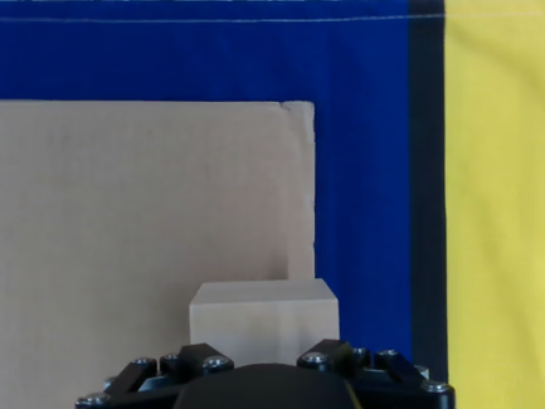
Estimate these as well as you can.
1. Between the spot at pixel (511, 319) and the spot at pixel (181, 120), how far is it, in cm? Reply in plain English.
The spot at pixel (181, 120) and the spot at pixel (511, 319) are 21.1 centimetres apart.
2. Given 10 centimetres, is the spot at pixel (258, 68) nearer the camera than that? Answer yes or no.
No
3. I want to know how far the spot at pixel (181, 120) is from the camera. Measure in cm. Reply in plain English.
The distance from the camera to the spot at pixel (181, 120) is 31.1 centimetres.
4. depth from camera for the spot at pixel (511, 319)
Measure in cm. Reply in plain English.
The spot at pixel (511, 319) sits 31.3 centimetres from the camera.
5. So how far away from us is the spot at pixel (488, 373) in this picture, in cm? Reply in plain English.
From the viewpoint of this photo, the spot at pixel (488, 373) is 31.4 centimetres away.
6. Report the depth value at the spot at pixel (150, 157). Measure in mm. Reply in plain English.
Seen from the camera, the spot at pixel (150, 157) lies at a depth of 311 millimetres.
